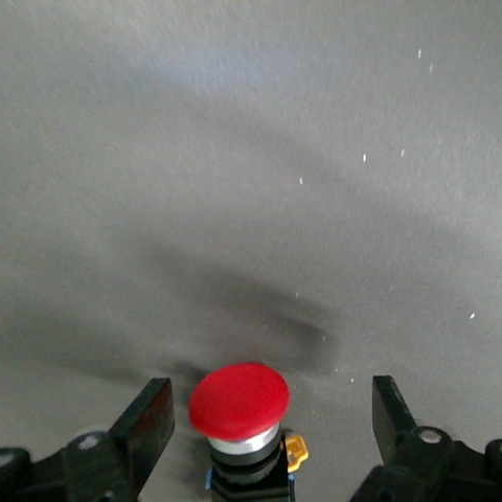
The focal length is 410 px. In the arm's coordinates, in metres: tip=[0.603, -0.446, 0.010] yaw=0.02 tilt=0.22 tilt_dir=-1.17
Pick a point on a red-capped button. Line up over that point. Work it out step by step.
Red-capped button: pixel (238, 402)
Spot straight below the gripper: (273, 408)
Error right in the picture ≈ -0.013 m
Error up in the picture ≈ 0.012 m
Picture right, in the arm's axes = (cos(yaw), sin(yaw)) = (cos(0.02), sin(0.02)) = (1.000, 0.020)
Picture up, in the arm's axes = (-sin(yaw), cos(yaw)) = (-0.020, 1.000)
Move = error right * picture right + error up * picture up = -0.013 * (1.000, 0.020) + 0.012 * (-0.020, 1.000) = (-0.013, 0.012) m
Goal = tip + move = (0.603, -0.446) + (-0.013, 0.012) = (0.590, -0.434) m
Distance to move = sqrt((-0.013)^2 + 0.012^2) = 0.018 m
Already lined up (within 0.02 m)? 0.018 < 0.02, so yes
